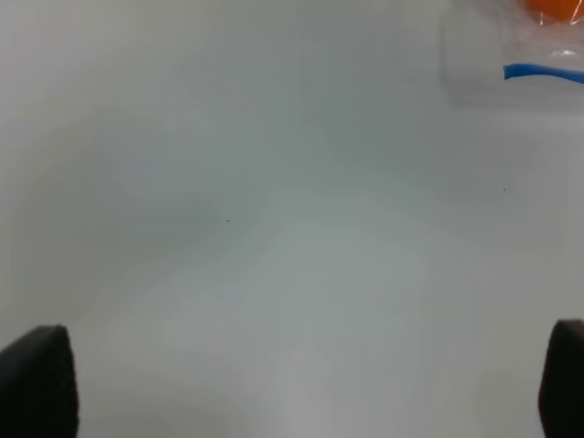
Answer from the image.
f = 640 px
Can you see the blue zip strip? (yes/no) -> yes
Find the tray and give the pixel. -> No tray in view, so I can't say.
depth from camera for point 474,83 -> Approximately 52 cm.
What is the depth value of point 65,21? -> 53 cm, roughly.
